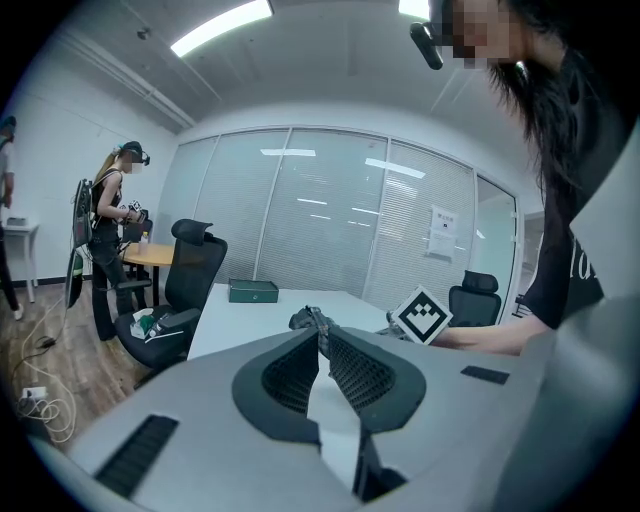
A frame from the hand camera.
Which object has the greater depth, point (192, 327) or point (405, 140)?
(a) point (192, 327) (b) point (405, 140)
b
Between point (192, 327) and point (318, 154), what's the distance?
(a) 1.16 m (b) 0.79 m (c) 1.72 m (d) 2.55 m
c
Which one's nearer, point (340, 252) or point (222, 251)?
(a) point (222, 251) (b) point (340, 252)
a
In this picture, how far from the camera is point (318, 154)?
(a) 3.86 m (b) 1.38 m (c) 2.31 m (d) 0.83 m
b
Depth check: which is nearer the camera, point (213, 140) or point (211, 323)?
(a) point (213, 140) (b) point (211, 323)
b
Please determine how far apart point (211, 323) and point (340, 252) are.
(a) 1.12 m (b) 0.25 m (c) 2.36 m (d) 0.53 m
a
